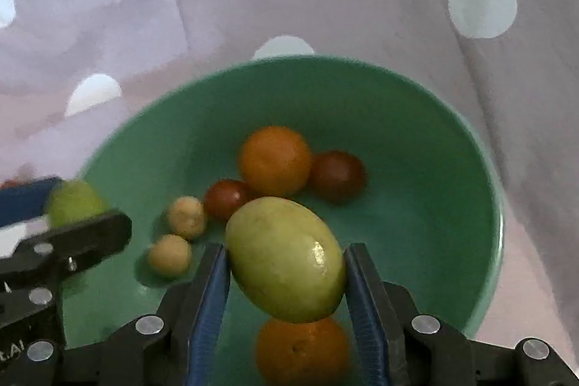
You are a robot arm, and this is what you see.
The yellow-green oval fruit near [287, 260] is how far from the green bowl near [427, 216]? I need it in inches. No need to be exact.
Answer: 4 inches
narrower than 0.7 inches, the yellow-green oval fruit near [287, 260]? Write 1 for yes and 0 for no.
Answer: 0
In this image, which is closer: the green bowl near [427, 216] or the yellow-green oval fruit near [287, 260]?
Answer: the yellow-green oval fruit
